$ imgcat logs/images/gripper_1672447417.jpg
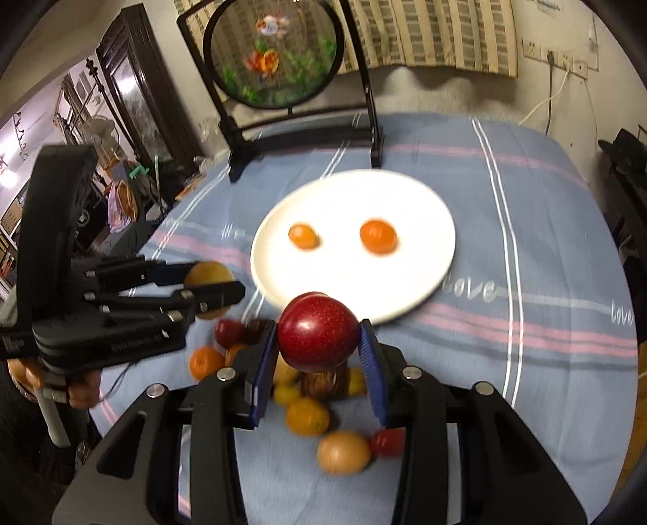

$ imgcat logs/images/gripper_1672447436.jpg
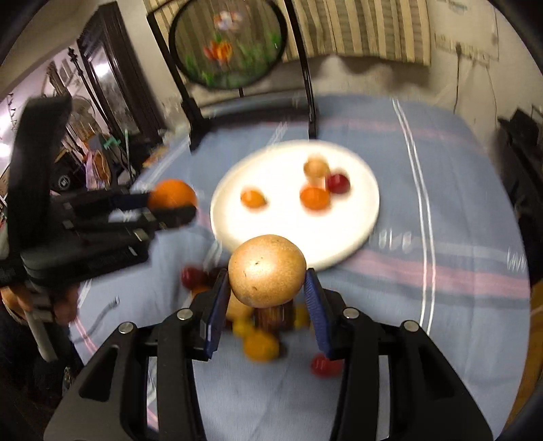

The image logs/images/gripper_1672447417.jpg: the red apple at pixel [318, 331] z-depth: 10 centimetres.
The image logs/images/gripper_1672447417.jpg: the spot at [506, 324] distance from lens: 20 centimetres.
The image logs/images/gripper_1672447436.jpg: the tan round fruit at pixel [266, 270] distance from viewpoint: 11 centimetres.
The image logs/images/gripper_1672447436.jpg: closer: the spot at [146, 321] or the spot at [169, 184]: The spot at [169, 184].
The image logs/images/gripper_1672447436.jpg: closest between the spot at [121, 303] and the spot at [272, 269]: The spot at [272, 269].
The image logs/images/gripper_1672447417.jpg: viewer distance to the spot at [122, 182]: 141 centimetres.
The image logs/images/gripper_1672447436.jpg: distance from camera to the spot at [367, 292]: 22 centimetres.
